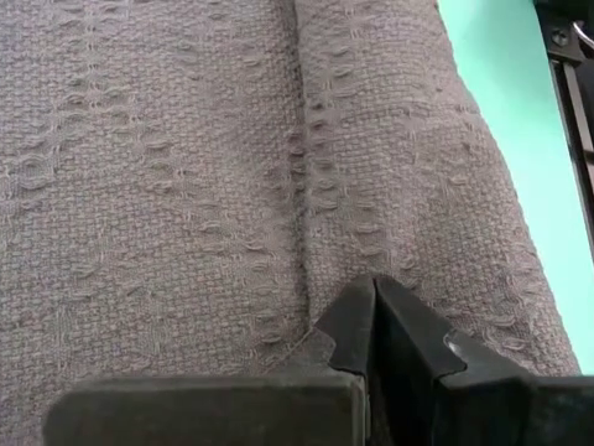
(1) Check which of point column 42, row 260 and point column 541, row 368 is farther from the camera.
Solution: Point column 42, row 260
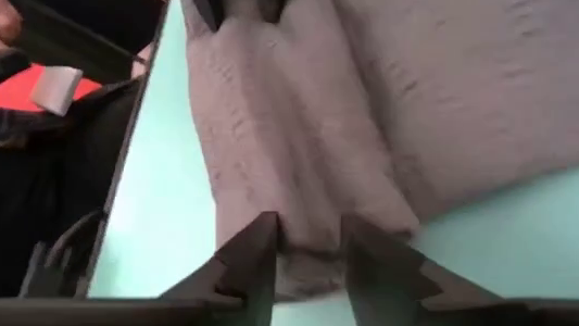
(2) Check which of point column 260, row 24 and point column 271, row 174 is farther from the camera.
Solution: Point column 260, row 24
